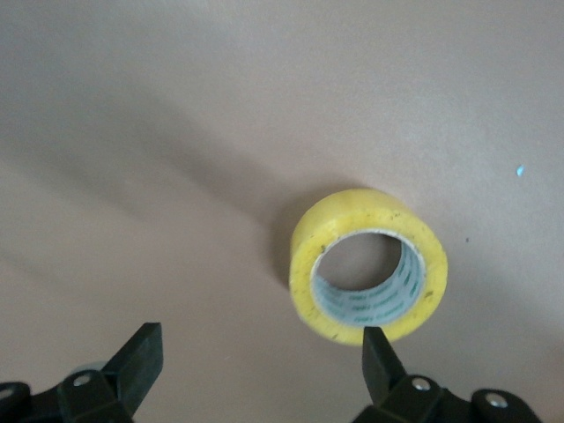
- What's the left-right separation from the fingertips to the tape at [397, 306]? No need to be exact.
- Right 94mm
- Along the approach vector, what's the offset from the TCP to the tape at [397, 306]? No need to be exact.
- 90mm
